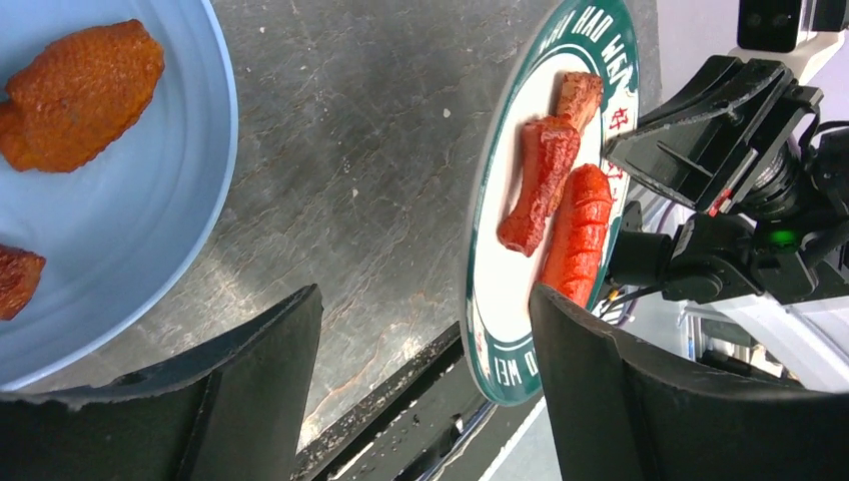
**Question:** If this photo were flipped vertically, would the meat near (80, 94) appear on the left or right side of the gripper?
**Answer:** Left.

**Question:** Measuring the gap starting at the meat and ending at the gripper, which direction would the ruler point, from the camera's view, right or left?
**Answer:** Right.

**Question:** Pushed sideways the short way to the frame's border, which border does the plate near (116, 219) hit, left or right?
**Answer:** Left.

